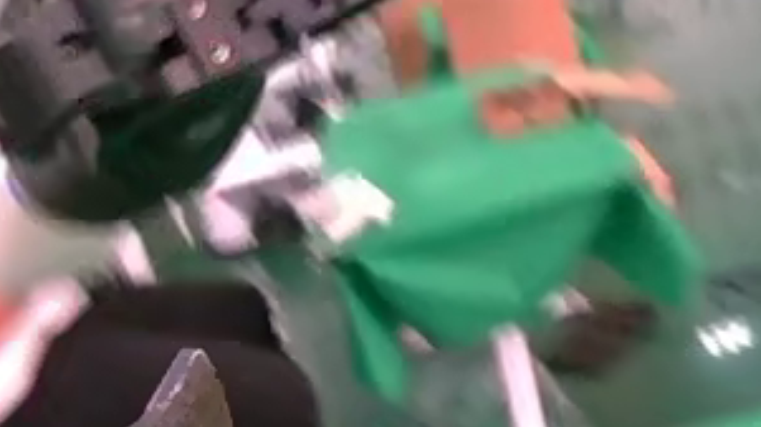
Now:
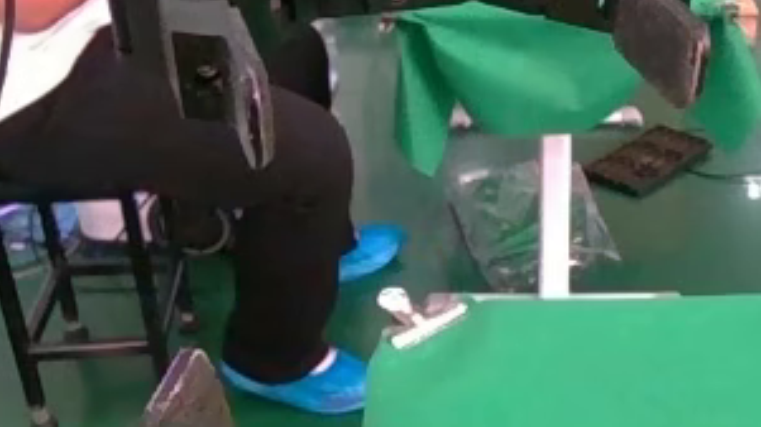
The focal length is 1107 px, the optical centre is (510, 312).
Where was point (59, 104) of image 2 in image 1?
[24, 416]
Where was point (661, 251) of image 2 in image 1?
[635, 421]
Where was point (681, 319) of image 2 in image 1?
out of view
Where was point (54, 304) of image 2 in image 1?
out of view
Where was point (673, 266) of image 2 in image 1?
out of view
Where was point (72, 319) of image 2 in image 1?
out of view
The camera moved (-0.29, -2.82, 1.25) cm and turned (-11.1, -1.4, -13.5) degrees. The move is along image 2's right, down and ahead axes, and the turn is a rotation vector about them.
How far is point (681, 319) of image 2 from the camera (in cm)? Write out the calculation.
In image 1: out of view, so can't triangulate
Estimated depth ~ 87.9 cm
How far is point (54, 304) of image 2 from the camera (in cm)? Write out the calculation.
In image 1: out of view, so can't triangulate
Estimated depth ~ 205.7 cm
